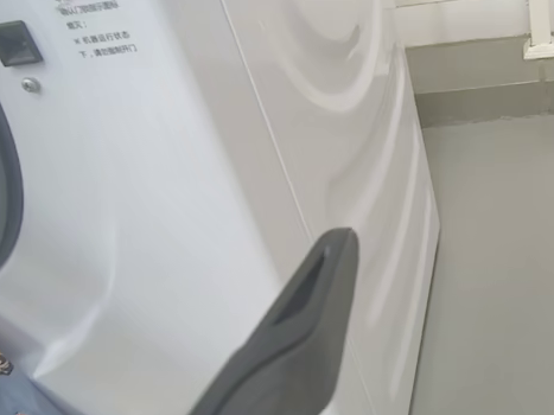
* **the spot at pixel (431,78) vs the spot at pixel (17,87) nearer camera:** The spot at pixel (17,87).
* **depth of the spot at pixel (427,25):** 125cm.
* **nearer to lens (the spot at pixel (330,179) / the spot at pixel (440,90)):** The spot at pixel (330,179).
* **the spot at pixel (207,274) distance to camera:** 38cm.
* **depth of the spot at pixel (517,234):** 80cm.
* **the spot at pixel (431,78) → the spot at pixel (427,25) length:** 16cm.
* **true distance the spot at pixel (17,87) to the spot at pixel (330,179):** 20cm.
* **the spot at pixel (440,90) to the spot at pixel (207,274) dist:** 86cm.
